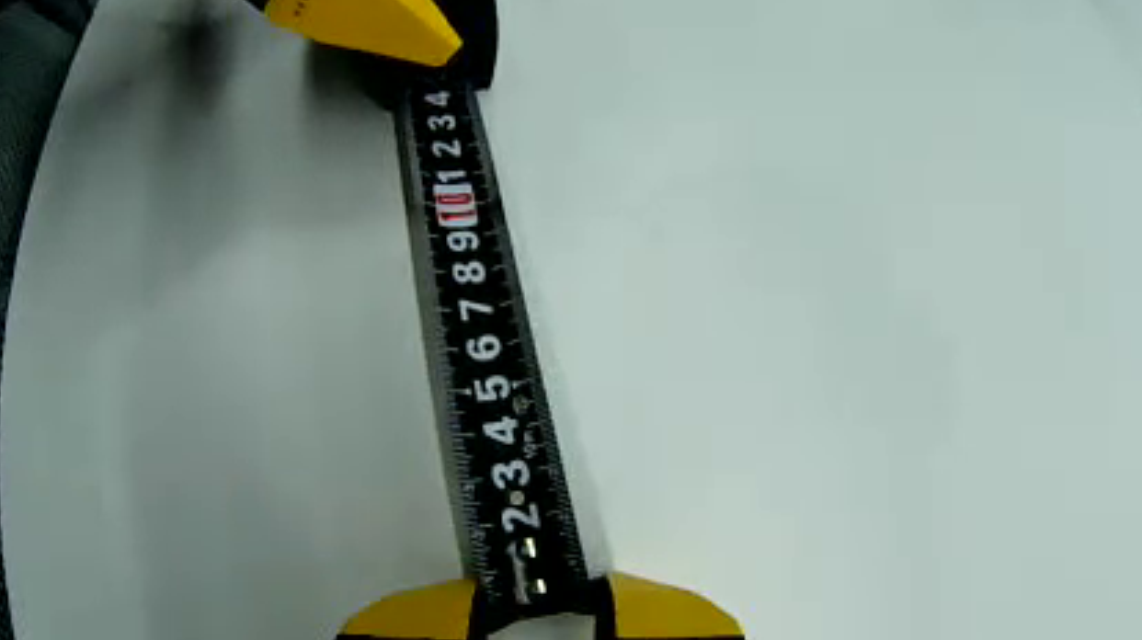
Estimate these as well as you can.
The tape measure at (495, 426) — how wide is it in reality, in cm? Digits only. 2.2
